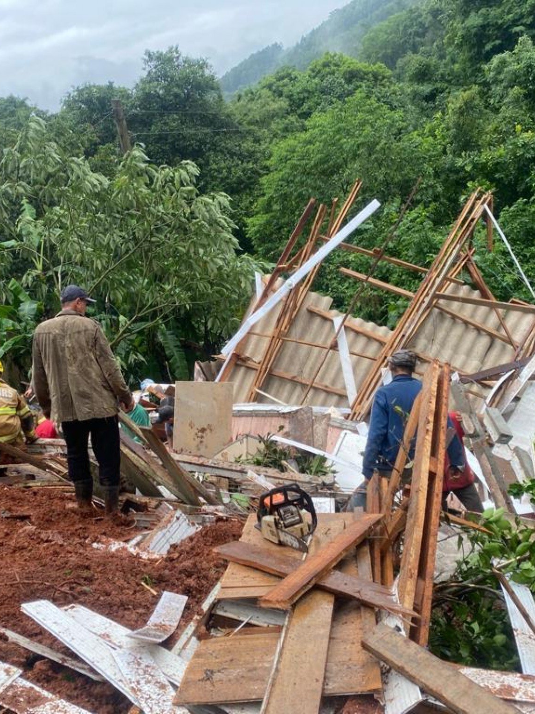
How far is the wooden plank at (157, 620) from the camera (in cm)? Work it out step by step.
Opposite edges: (181, 594), (144, 642)
Physical size ≈ 27.0 cm
Size in pixels = √((181 − 144)² + (642 − 594)²) = 61 px
Focal length ≈ 660 px
Distance from the camera = focal length × physical size / size in pixels = 660 × 27.0 / 61 = 292.1 cm
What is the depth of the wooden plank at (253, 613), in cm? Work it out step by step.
Opposite edges: (213, 606), (286, 619)
Physical size ≈ 30.4 cm
Size in pixels = √((286 − 213)² + (619 − 606)²) = 74 px
Distance from the camera = focal length × physical size / size in pixels = 660 × 30.4 / 74 = 271.1 cm
